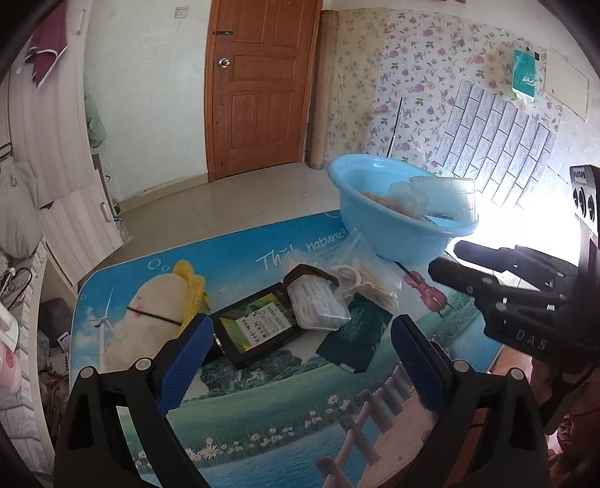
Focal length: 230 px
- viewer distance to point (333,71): 139 centimeters
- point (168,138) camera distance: 117 centimeters
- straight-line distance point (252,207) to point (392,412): 134 centimeters
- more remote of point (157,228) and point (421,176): point (157,228)
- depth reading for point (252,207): 137 centimeters
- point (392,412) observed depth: 16 centimeters
